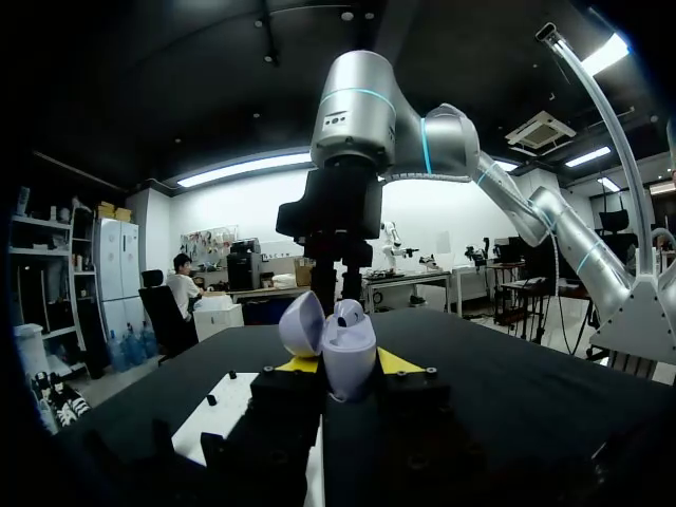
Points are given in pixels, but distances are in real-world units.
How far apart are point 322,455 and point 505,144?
4.518 meters

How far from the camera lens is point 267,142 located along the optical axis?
2.913m

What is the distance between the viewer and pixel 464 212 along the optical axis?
331.8 centimetres

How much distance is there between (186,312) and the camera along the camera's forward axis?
1.838m

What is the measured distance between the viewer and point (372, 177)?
215mm

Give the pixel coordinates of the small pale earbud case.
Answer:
(342, 344)

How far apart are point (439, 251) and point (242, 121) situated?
3.457 meters

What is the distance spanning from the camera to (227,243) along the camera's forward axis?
298.2 centimetres

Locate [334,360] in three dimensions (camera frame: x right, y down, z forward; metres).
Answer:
(-0.008, 0.041, 0.090)

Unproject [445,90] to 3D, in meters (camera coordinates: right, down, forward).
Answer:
(1.298, -2.497, 2.225)

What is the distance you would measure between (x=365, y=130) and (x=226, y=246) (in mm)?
3395

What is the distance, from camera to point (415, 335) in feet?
1.483

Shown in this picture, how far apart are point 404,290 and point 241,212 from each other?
273.4 centimetres

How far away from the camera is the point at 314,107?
256.7cm

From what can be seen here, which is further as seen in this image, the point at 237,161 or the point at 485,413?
the point at 237,161

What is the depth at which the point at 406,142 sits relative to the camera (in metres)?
0.240

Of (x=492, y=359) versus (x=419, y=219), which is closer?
(x=492, y=359)
